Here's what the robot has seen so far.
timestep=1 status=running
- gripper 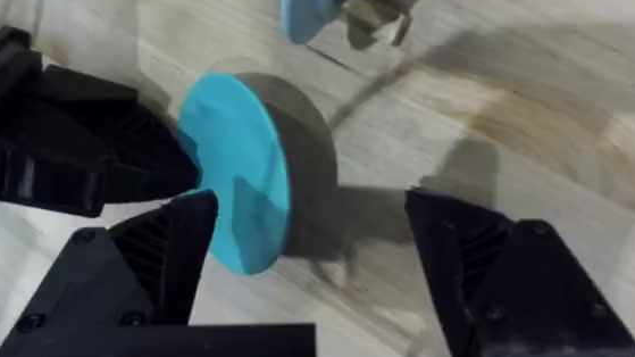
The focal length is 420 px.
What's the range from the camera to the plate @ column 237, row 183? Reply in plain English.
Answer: In camera coordinates, the plate @ column 237, row 183 has a depth of 23.3 centimetres.
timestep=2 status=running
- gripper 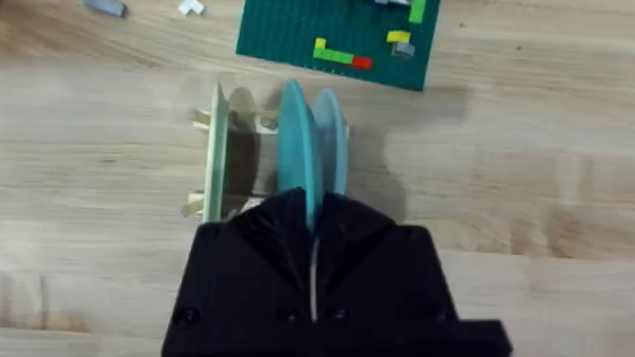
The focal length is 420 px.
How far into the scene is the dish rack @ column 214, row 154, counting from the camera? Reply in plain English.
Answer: Looking through the camera, the dish rack @ column 214, row 154 is about 22.9 centimetres away.
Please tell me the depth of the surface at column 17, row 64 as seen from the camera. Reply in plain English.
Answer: Relative to the camera, the surface at column 17, row 64 sits at a depth of 33.7 centimetres.
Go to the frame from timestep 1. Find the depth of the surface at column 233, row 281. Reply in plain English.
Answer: Along the camera's viewing axis, the surface at column 233, row 281 is 28.2 centimetres out.
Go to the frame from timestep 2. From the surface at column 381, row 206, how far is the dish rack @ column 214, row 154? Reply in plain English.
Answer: The straight-line distance between the surface at column 381, row 206 and the dish rack @ column 214, row 154 is 17.3 centimetres.
